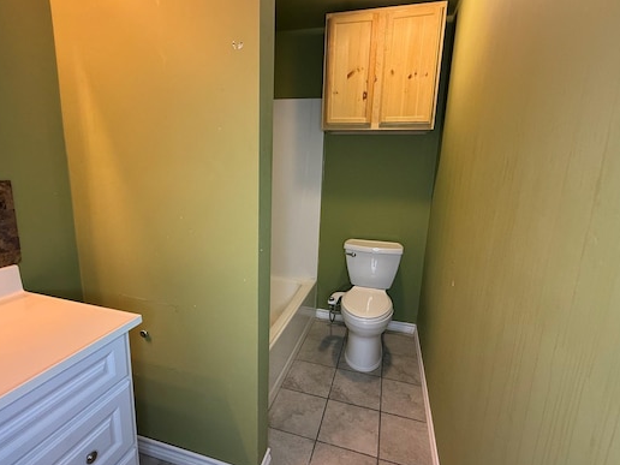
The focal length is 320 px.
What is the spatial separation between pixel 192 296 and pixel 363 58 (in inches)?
71.3

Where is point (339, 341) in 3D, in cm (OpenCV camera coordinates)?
(23, 87, 256)

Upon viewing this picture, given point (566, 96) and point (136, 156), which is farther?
point (136, 156)

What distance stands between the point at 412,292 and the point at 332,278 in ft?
2.22

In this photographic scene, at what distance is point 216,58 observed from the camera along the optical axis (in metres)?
1.05

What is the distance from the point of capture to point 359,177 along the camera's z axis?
2.56 metres

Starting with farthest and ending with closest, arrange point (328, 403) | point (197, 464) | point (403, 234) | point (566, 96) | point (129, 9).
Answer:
point (403, 234) → point (328, 403) → point (197, 464) → point (129, 9) → point (566, 96)

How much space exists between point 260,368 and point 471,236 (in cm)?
99

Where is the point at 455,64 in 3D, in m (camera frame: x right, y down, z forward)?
(0.87, -1.00, 1.90)

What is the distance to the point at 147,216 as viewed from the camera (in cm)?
125

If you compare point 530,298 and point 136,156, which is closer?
point 530,298

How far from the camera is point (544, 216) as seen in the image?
71cm

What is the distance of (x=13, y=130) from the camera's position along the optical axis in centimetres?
110

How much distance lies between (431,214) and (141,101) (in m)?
1.99

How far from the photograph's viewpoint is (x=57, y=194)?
1.27 meters

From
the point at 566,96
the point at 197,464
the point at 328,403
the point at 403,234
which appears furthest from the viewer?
the point at 403,234

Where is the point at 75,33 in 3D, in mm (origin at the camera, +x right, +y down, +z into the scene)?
(-882, -749, 1159)

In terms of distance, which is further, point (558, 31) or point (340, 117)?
point (340, 117)

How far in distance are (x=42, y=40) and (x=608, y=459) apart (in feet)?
6.25

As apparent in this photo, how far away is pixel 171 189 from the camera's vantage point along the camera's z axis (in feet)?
3.90

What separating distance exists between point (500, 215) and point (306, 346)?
1.86m

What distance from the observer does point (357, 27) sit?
2039 millimetres

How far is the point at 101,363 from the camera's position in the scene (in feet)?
3.07
